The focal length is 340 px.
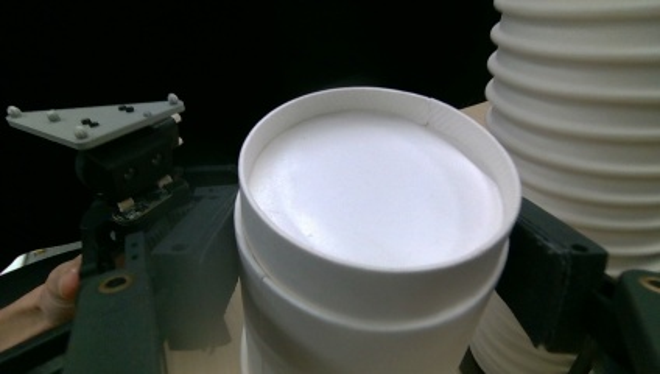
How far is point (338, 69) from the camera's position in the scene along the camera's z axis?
946 millimetres

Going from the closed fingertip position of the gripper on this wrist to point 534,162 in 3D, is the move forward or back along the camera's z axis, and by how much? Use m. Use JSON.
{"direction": "forward", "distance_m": 0.023}

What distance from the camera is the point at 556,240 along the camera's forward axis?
0.235 ft

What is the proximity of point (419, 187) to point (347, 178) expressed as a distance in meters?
0.017

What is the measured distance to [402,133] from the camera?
92mm

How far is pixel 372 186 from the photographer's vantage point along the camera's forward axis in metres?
0.080

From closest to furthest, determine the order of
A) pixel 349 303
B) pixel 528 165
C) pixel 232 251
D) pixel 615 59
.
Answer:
pixel 349 303 < pixel 232 251 < pixel 615 59 < pixel 528 165

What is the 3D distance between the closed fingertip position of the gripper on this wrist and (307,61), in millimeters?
872

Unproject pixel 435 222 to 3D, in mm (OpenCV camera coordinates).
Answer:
(23, 8, 73)

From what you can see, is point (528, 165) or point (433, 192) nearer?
point (433, 192)

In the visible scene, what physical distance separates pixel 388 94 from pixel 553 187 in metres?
0.084

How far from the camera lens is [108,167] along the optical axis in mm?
183

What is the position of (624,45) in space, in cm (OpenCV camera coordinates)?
(9.4, -4.5, 10.7)

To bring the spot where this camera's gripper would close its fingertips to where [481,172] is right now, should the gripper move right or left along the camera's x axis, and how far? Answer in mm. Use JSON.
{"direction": "right", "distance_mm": 29}

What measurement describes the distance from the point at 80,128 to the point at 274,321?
0.163 meters

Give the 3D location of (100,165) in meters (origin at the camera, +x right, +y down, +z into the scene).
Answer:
(-0.125, -0.011, 0.183)

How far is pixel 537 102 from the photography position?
0.427 ft

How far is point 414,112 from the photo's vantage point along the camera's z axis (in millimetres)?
94

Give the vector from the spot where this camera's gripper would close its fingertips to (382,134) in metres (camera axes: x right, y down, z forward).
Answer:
(0.005, -0.021, -0.021)

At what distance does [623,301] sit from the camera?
63 millimetres

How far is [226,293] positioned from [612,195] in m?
0.136

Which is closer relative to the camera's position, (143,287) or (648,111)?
(143,287)

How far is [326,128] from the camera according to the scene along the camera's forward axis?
9.2 centimetres

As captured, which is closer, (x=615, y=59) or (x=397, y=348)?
(x=397, y=348)

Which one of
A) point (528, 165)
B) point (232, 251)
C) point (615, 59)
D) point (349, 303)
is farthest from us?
point (528, 165)

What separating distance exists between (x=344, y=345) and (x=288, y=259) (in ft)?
0.069

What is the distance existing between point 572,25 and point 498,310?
14.2 centimetres
